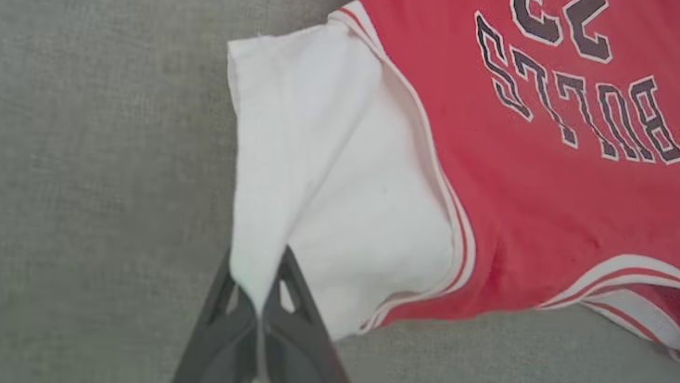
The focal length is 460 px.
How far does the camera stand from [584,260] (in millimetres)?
261

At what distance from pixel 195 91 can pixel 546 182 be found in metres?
0.19

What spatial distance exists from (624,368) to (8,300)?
0.32 metres

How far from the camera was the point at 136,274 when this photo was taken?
180mm

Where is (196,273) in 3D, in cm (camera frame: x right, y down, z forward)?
(-6.1, 3.5, 19.0)

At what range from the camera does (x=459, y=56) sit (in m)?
0.26

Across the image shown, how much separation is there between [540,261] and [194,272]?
6.72 inches

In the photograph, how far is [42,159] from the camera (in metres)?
0.17

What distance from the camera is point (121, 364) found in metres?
0.17

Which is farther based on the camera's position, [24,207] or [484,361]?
[484,361]

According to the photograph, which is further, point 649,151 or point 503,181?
point 649,151

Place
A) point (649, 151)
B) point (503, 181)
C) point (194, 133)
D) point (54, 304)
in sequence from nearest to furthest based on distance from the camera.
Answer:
point (54, 304), point (194, 133), point (503, 181), point (649, 151)

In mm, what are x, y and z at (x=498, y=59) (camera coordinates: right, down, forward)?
(88, -74, 270)

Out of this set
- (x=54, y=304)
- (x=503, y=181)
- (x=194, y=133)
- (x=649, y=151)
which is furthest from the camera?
(x=649, y=151)

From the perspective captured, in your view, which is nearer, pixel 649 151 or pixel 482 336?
pixel 482 336

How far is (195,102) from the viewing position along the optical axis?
20.3cm

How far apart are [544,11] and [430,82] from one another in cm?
11.2

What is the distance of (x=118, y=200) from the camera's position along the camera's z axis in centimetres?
18.2

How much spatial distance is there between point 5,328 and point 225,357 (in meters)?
0.15

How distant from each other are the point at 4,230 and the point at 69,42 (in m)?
0.09

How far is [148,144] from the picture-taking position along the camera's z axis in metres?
0.19

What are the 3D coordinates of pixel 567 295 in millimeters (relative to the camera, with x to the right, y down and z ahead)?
(116, 53, 256)

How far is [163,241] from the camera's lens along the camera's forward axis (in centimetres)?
18.7
